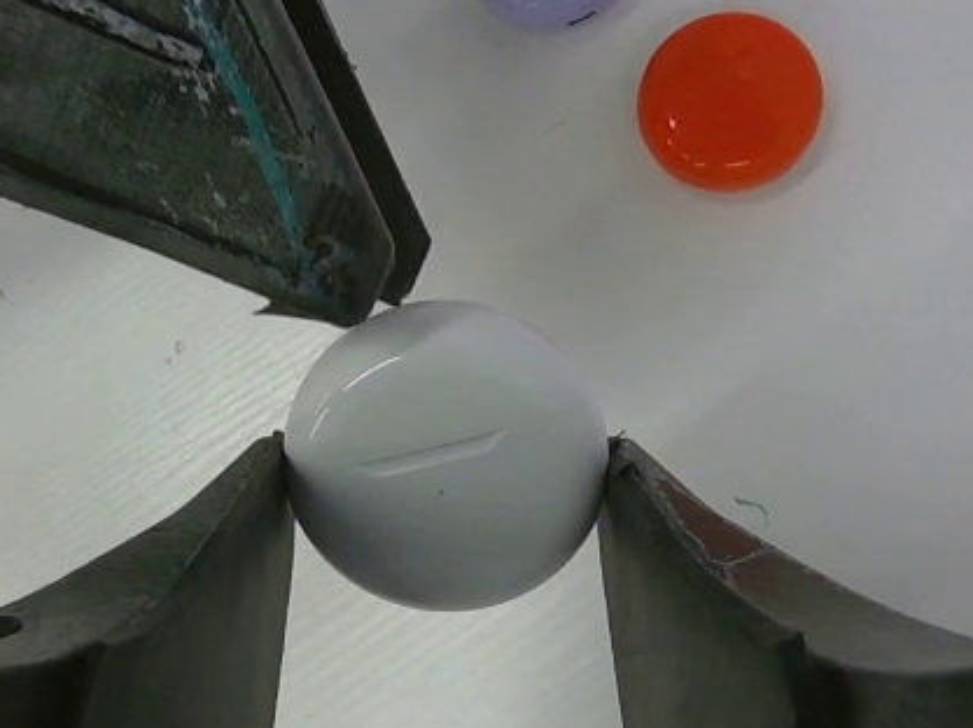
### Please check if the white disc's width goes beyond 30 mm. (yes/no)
Yes

